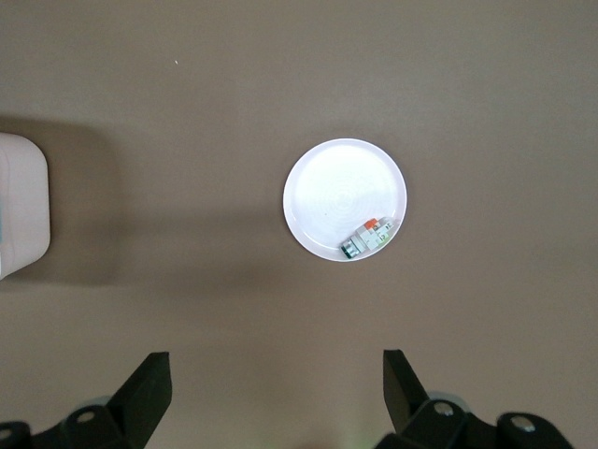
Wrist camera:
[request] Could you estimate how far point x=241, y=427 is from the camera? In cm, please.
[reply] 63.1cm.
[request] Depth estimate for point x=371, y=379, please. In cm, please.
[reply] 61.2cm.
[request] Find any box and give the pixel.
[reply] x=21, y=207
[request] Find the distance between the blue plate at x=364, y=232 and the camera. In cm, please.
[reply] I'd need a view that shows the blue plate, and this one doesn't.
